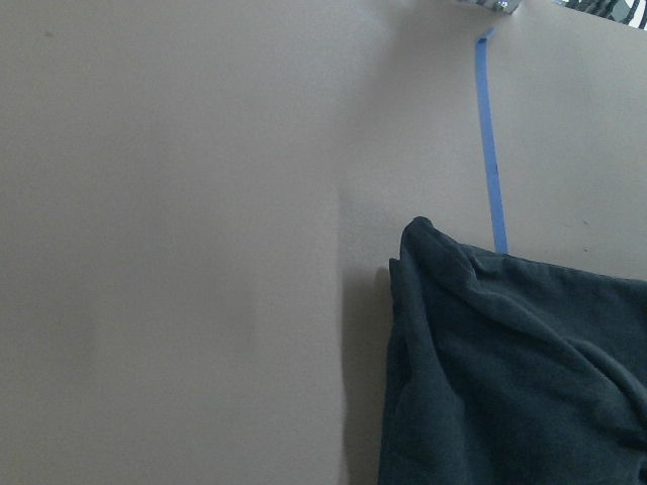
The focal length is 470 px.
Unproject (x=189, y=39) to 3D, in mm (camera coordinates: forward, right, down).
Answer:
(278, -79, -122)

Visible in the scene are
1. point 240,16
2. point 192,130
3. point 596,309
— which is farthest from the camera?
point 596,309

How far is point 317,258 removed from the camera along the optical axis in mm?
269

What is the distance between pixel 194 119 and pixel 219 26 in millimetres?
66

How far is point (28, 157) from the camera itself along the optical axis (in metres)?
0.23

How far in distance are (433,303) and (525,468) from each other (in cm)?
9.4

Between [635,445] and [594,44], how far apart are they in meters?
0.32

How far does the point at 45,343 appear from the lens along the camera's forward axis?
0.708ft

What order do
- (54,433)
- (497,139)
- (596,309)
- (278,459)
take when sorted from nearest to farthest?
1. (54,433)
2. (278,459)
3. (596,309)
4. (497,139)

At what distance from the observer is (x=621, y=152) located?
376 millimetres

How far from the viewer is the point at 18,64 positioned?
243 millimetres

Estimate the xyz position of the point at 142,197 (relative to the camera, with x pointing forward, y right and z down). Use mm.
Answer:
(246, -95, -25)

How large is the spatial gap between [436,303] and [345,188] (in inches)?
3.42

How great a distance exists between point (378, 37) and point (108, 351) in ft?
0.85

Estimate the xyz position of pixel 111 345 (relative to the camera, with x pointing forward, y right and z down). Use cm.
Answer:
(22.4, -10.1, 4.8)

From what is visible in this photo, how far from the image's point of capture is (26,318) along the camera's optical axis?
0.22 m

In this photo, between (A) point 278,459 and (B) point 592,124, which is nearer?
(A) point 278,459

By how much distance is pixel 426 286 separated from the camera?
0.27m

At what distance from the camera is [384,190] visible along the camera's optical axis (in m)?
0.29

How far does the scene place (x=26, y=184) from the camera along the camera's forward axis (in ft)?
0.76

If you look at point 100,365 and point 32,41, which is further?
point 32,41

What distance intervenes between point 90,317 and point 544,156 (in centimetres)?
31.7

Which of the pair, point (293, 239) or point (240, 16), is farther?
point (240, 16)
